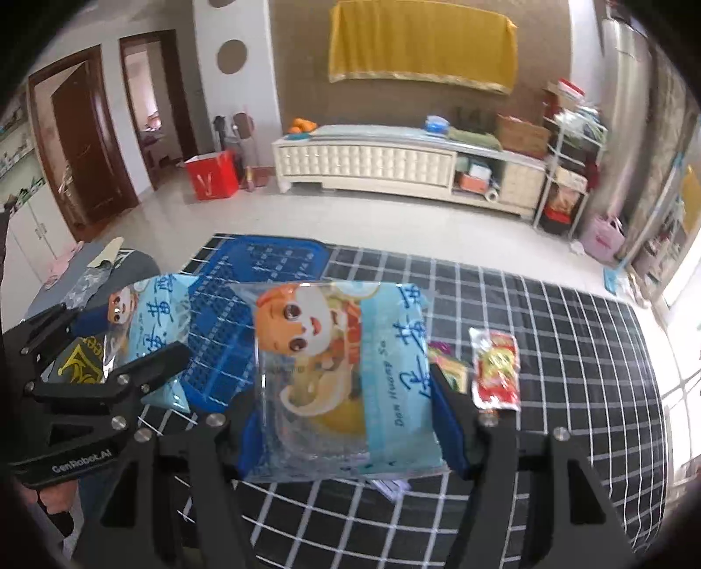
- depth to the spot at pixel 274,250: 1.3 ft
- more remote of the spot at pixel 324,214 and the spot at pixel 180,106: The spot at pixel 180,106
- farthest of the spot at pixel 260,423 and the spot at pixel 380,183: The spot at pixel 380,183
